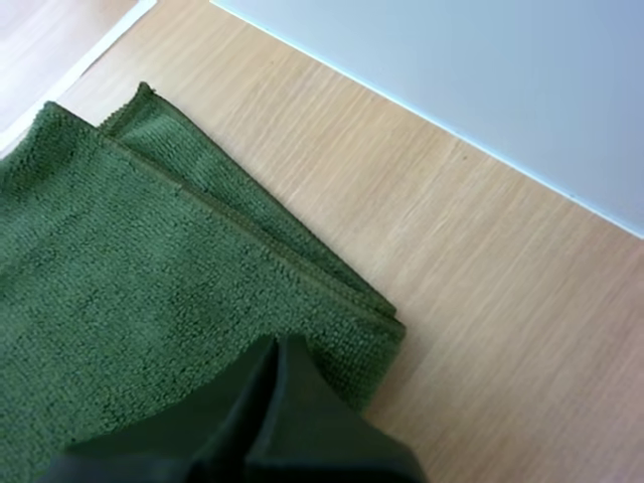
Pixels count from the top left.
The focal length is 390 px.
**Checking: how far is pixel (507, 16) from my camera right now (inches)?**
7

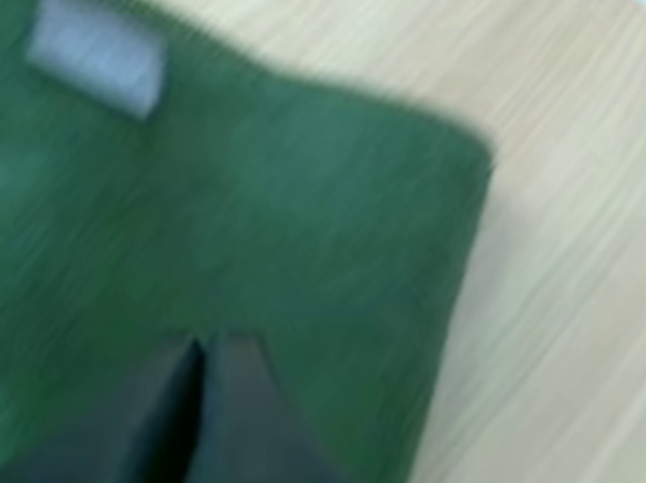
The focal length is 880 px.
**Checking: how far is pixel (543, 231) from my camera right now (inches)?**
10

